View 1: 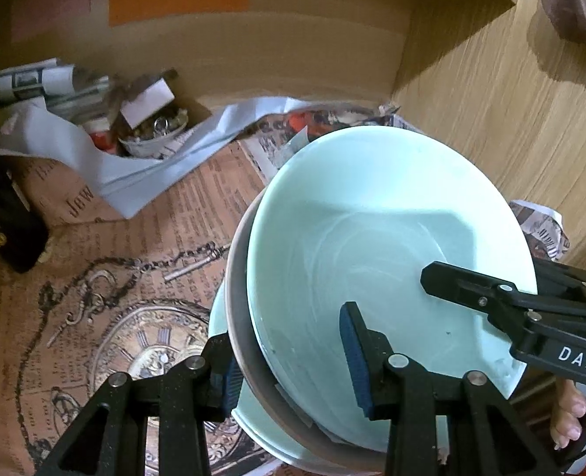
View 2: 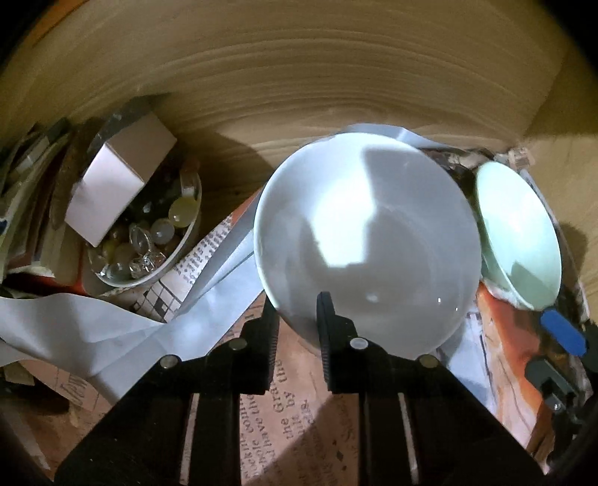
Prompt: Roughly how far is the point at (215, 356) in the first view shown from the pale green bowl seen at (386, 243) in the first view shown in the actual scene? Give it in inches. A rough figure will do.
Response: Close to 4 in.

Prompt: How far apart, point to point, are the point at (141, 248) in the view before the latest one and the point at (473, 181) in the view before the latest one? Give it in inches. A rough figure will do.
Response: I'd say 11 in.

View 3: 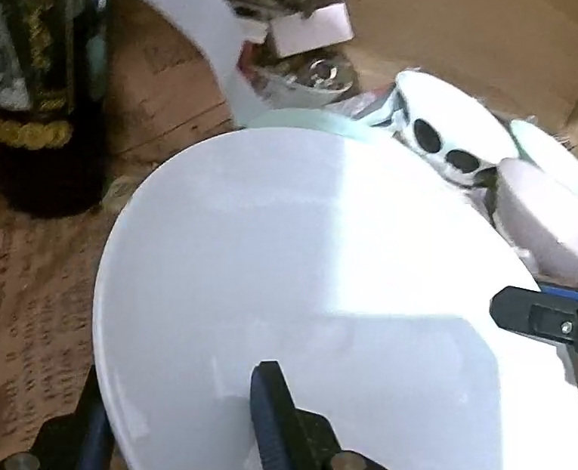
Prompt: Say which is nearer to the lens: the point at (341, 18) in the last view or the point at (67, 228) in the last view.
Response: The point at (67, 228) in the last view is the nearer one.

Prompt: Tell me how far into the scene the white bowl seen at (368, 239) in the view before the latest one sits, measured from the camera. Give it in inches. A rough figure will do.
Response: Around 6 in.

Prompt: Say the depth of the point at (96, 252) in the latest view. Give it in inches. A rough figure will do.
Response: 9 in, roughly.

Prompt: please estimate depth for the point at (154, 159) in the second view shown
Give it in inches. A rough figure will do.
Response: That's 5 in.

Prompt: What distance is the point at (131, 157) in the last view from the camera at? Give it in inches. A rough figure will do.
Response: Roughly 11 in.

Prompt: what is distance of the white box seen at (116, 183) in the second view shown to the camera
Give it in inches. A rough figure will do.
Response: The white box seen at (116, 183) in the second view shown sits about 4 in away.

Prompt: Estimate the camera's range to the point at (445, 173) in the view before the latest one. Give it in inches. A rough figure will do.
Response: The depth is 5 in.

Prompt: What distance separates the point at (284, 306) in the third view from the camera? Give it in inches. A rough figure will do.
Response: About 6 in.

